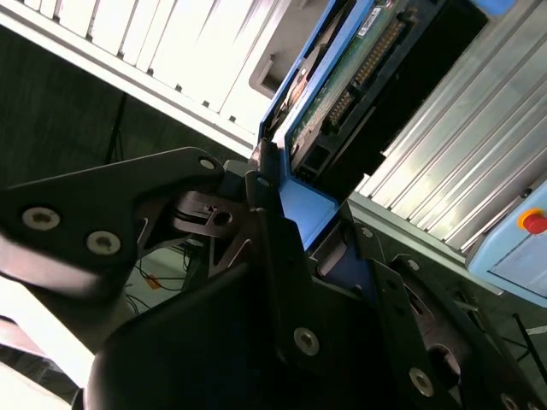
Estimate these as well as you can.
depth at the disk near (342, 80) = 0.124 m
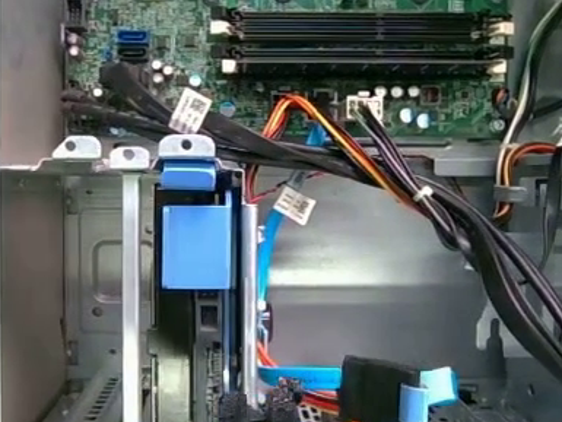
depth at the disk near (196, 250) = 0.179 m
